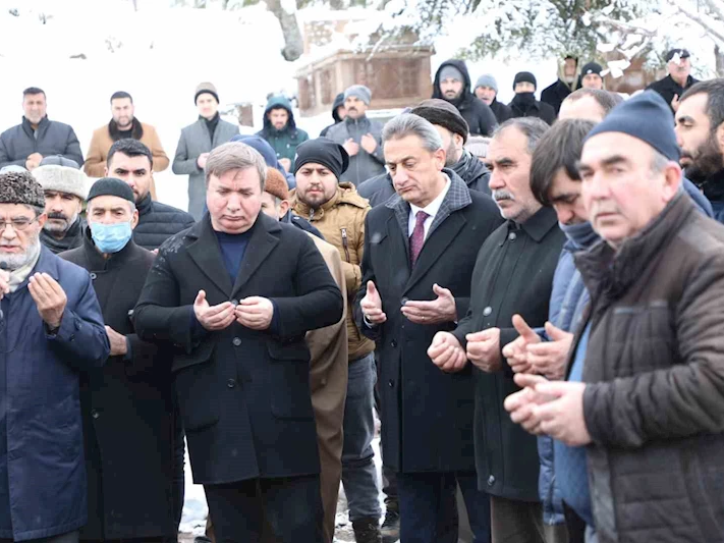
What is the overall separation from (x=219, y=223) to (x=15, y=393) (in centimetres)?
120

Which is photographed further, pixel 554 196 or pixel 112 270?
pixel 112 270

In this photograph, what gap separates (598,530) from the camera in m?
3.05

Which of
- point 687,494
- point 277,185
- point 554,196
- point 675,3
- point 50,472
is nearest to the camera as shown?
point 687,494

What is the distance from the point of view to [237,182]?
5.08 m

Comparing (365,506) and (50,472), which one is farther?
(365,506)

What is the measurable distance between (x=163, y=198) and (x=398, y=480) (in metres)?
12.9

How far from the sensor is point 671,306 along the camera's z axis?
290cm

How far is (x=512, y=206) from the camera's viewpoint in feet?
14.6

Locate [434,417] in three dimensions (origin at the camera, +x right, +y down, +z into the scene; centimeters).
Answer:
(34, 68, 509)

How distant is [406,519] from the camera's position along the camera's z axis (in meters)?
5.17

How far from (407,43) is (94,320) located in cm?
1743

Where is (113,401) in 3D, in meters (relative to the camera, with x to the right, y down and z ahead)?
(-1.21, 0.64, 5.32)

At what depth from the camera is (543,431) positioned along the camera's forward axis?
3.02m

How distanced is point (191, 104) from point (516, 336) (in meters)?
20.9

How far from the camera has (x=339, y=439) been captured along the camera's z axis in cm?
589

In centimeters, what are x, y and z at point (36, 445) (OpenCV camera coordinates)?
(-145, 77, 483)

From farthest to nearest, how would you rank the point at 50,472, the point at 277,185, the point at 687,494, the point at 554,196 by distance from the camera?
the point at 277,185 > the point at 50,472 > the point at 554,196 > the point at 687,494

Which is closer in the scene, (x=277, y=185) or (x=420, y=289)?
(x=420, y=289)

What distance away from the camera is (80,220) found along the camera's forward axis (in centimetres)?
656

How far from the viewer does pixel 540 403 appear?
3042 millimetres

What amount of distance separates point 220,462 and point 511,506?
133 cm

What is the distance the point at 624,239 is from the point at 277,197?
3469 millimetres
